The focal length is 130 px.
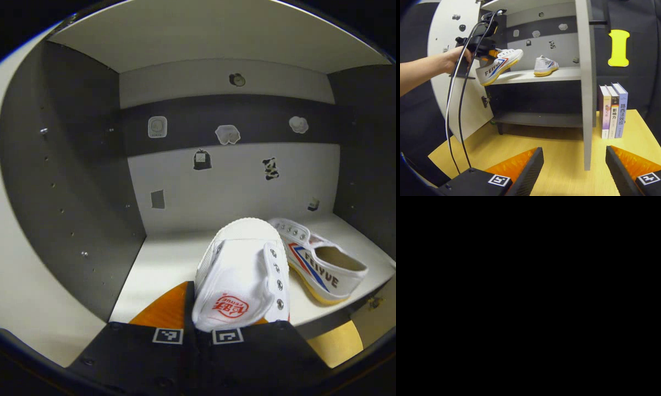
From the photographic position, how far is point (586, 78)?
0.524 feet

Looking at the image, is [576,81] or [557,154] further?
[576,81]

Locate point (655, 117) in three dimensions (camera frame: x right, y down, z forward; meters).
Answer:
(0.925, 0.201, 0.615)

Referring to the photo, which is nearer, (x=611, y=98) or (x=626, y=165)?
(x=626, y=165)

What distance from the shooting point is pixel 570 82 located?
0.711 metres

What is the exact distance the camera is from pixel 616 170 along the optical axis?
3.10 inches

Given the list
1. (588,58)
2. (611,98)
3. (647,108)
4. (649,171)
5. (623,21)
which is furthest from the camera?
(647,108)

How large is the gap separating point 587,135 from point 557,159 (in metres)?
0.317

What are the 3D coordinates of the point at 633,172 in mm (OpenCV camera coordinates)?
(71, 70, 58)

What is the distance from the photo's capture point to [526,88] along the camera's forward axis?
84.0 cm

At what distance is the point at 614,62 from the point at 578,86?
32.1 cm

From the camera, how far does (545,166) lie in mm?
424

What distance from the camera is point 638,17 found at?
47.8 centimetres

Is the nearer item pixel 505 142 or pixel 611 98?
pixel 611 98

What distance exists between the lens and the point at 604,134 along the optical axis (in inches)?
18.83

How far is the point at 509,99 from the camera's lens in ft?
2.673

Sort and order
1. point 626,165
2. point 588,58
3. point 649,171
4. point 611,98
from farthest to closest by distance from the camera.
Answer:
point 611,98
point 588,58
point 626,165
point 649,171

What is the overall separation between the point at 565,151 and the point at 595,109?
0.767ft

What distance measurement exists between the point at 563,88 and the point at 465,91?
54.0 centimetres

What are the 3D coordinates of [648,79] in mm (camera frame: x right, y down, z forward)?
(828, -153, 622)

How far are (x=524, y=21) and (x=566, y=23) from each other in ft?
0.841

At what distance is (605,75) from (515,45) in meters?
0.624

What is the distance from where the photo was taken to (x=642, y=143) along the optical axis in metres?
0.353
